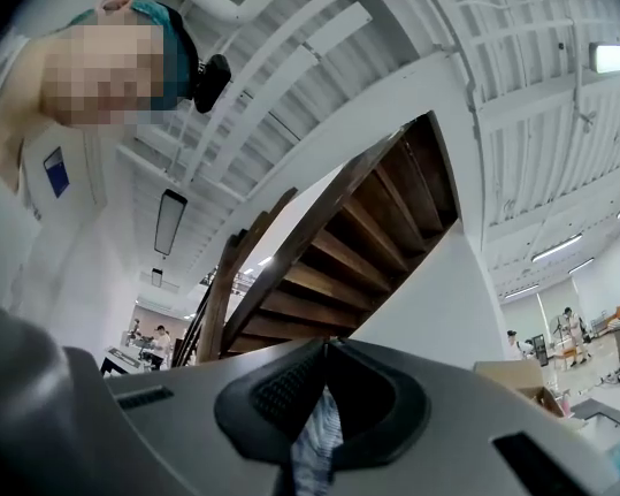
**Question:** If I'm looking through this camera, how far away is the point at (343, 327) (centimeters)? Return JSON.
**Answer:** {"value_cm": 172.7}

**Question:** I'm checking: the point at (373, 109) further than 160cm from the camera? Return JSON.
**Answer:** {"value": false}

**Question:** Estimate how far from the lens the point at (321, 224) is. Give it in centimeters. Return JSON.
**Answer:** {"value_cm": 91.5}

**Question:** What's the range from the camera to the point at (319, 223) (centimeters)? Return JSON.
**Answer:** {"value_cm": 90.8}

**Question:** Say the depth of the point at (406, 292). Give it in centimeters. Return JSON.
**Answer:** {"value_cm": 157.6}

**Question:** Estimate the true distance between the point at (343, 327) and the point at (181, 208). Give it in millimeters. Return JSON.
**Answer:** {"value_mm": 1873}

